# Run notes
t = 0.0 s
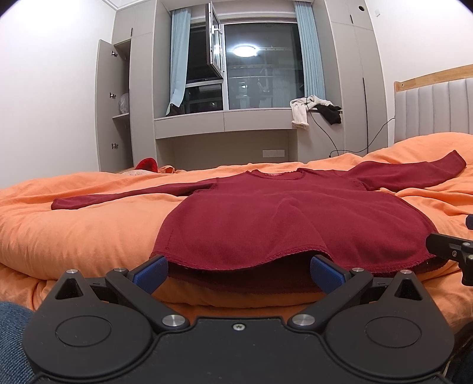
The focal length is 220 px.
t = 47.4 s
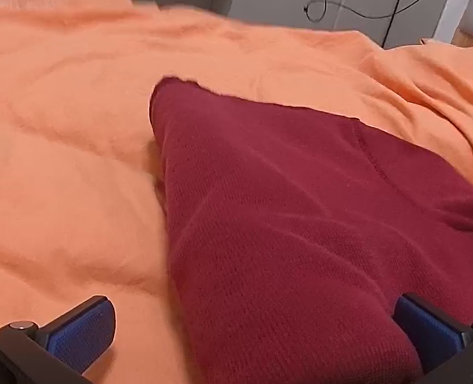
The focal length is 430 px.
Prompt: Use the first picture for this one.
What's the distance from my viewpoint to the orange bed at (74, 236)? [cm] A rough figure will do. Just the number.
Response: 26

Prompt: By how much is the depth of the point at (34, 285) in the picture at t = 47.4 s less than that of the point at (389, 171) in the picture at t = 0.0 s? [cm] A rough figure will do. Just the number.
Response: 38

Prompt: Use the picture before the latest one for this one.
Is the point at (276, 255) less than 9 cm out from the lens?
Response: no

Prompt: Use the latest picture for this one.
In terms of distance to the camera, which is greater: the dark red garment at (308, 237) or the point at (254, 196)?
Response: point at (254, 196)

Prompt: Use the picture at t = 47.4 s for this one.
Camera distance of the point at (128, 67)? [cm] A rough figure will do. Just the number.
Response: 39

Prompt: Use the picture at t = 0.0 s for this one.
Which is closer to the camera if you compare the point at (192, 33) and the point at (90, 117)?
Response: point at (90, 117)

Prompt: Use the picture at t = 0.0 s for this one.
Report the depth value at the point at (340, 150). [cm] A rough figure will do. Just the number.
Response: 194

